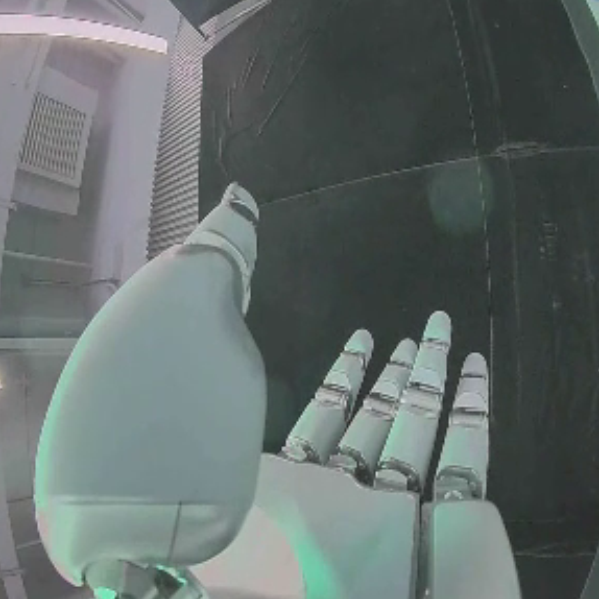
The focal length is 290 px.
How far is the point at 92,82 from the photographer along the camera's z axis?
1518 mm

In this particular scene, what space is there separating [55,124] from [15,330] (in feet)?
3.65

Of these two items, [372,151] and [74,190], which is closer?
[372,151]

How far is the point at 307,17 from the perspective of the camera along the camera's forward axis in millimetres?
842

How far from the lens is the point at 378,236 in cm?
68.7

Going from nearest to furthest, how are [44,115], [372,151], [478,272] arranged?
[478,272] → [372,151] → [44,115]

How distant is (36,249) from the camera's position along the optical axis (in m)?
1.22

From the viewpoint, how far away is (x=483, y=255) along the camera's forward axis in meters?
0.54

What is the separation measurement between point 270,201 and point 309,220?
0.16 meters

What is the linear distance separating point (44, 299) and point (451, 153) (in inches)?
77.34

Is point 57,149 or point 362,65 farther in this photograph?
point 57,149

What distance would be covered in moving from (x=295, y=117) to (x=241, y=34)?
55.3 centimetres

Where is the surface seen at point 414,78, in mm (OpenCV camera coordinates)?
(315, -466, 636)

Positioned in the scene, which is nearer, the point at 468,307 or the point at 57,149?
the point at 468,307

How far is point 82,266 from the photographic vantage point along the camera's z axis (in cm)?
151.0

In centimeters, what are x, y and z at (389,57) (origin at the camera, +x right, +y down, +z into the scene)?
(26.8, -54.7, 67.7)

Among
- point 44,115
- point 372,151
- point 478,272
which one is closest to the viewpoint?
point 478,272

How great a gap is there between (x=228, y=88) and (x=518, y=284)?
3.802 ft

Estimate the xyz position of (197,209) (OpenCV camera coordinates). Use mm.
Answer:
(-425, -304, 1108)

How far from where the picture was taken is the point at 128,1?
1.70m

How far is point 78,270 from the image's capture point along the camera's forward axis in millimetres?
1487

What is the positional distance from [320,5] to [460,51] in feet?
1.78

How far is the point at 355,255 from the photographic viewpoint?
0.72 m
